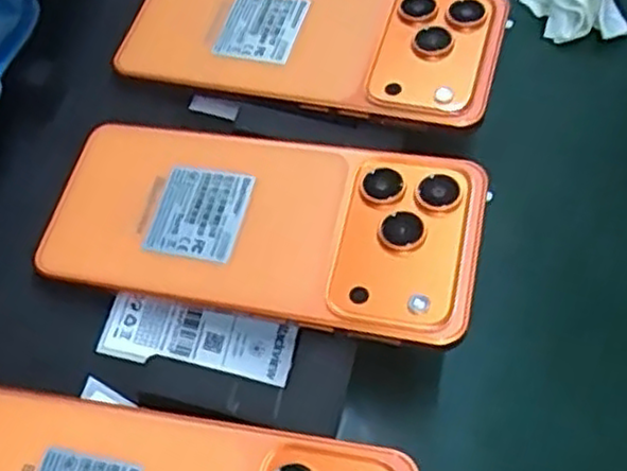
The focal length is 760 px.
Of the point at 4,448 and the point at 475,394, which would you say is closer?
the point at 4,448

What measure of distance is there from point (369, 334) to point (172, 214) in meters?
0.09

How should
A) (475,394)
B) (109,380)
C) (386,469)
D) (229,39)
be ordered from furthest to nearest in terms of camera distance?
(229,39)
(475,394)
(109,380)
(386,469)

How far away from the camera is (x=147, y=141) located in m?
0.31

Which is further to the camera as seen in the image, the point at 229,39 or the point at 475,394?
the point at 229,39

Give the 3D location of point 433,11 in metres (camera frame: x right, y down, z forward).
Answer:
(0.050, -0.095, 0.328)

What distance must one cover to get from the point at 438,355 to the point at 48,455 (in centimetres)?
15.2

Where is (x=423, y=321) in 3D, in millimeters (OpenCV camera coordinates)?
(36, 29, 258)

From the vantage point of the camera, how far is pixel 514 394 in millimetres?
306

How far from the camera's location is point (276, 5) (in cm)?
34.2

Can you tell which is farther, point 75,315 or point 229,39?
point 229,39

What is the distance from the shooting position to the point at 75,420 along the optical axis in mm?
249

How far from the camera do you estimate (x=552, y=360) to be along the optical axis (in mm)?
318

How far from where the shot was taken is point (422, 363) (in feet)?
1.00

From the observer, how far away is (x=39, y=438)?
24.7 centimetres

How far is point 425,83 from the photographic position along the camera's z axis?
311 millimetres

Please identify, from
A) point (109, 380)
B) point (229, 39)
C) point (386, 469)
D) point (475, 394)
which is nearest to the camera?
point (386, 469)

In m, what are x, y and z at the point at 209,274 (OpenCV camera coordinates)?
(-0.038, 0.014, 0.275)

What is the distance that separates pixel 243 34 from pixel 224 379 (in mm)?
159

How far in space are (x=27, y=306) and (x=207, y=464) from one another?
0.338 feet

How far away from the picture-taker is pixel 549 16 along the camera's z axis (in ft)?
1.29

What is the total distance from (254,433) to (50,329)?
0.10m
